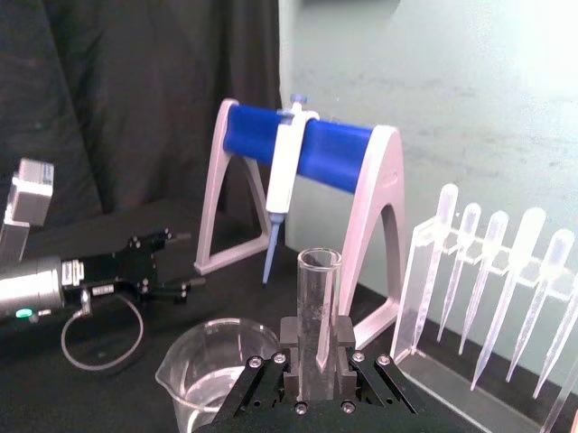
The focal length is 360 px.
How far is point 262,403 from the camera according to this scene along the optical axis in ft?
0.38

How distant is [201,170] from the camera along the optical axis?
919 mm

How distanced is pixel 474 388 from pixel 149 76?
0.80 metres

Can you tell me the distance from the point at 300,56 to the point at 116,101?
0.45 meters

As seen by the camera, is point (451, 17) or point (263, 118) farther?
point (451, 17)

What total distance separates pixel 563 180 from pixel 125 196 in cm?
86.8

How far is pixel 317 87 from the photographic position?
0.89 metres

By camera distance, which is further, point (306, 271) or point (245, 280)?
point (245, 280)

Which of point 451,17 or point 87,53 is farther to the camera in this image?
point 87,53

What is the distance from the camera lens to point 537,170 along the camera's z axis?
2.000 feet

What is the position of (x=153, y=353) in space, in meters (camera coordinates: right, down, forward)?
(-0.167, 0.169, 0.437)

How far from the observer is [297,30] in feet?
2.87

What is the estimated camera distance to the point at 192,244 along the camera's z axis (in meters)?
0.68

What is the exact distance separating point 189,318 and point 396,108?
1.924 feet

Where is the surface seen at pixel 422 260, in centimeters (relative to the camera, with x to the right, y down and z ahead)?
(13.5, 4.4, 35.8)

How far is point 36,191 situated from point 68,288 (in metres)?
0.13

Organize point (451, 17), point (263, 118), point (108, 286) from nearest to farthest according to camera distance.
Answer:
point (108, 286)
point (263, 118)
point (451, 17)

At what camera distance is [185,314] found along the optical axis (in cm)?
50.3

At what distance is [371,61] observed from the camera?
762 millimetres

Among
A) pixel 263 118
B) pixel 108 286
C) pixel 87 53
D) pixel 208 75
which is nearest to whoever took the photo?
pixel 108 286

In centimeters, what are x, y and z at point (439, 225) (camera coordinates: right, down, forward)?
(14.6, 0.9, 34.4)

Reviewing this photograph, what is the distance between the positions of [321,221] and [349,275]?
2.144ft

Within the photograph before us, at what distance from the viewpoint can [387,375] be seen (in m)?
0.13
